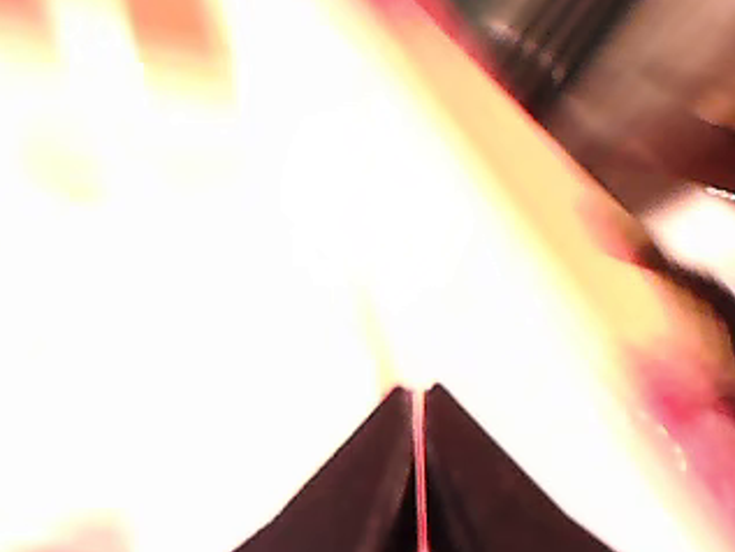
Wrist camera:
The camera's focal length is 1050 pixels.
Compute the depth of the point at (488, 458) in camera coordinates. Close to 11.0cm.
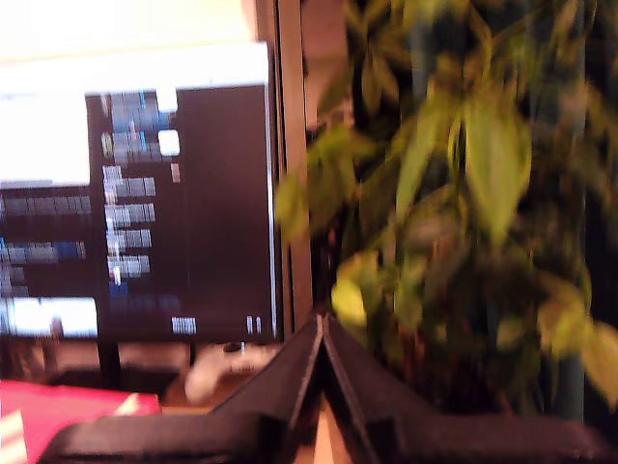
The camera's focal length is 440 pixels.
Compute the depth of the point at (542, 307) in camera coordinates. Close to 40.2cm.
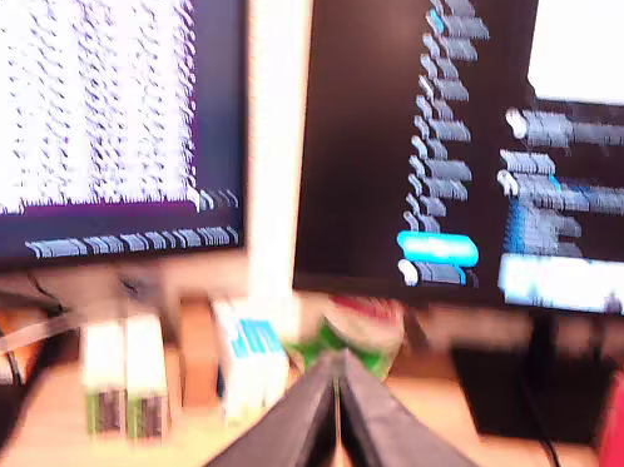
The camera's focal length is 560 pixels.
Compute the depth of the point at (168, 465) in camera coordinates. Close to 45.8cm.
